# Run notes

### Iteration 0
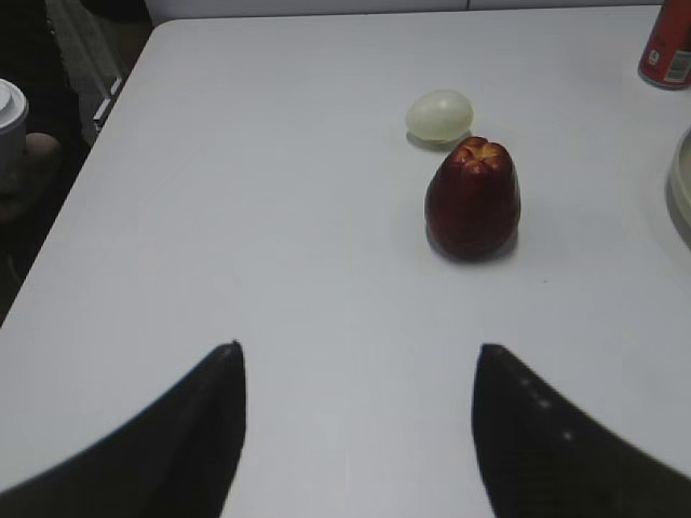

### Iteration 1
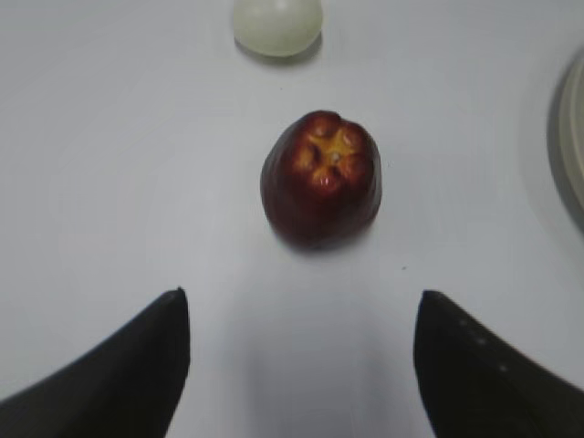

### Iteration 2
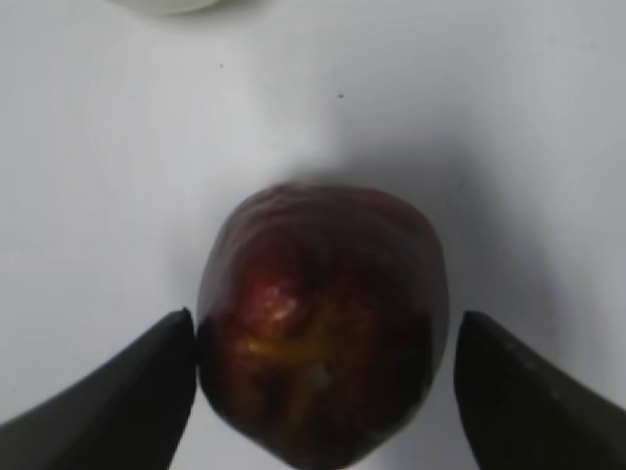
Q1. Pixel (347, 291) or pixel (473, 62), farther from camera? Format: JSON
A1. {"answer": "pixel (473, 62)"}

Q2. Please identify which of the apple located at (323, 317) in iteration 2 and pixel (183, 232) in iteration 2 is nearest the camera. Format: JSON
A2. {"answer": "apple located at (323, 317) in iteration 2"}

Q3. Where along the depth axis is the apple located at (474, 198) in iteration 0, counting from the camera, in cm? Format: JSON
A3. {"answer_cm": 38}

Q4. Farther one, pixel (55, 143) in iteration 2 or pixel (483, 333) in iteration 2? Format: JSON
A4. {"answer": "pixel (55, 143) in iteration 2"}

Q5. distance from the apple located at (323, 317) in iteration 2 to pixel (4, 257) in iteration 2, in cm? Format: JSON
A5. {"answer_cm": 15}

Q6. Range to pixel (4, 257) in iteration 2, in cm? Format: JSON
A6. {"answer_cm": 18}

